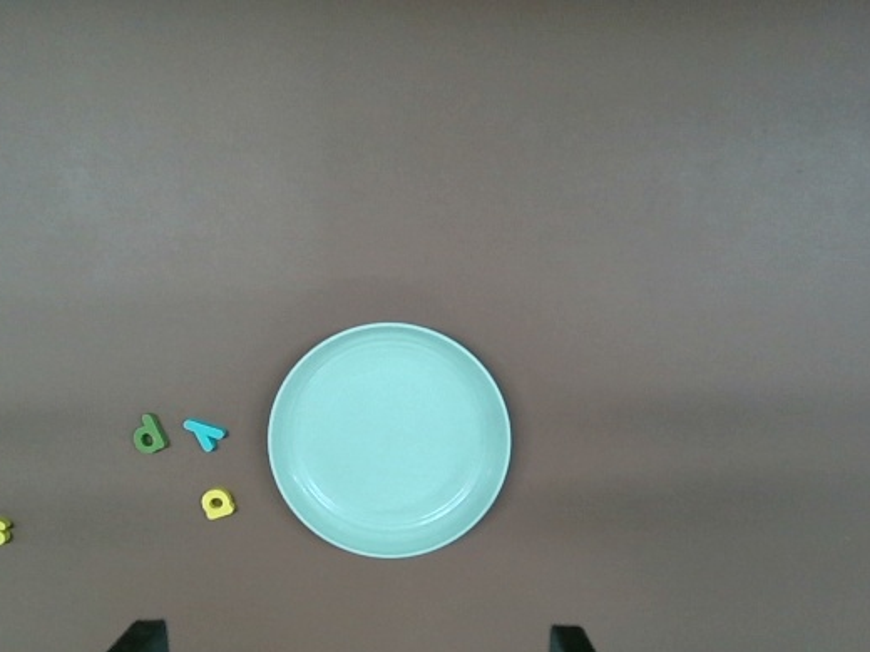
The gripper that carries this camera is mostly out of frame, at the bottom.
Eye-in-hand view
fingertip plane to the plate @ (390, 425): 386 millimetres
